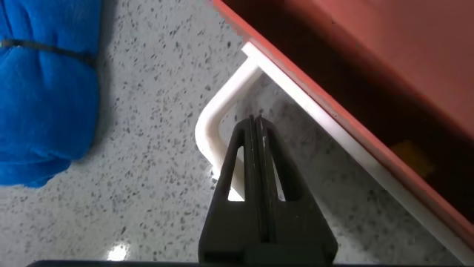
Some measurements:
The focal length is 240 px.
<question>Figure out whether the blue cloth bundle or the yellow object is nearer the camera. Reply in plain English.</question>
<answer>The yellow object is in front.</answer>
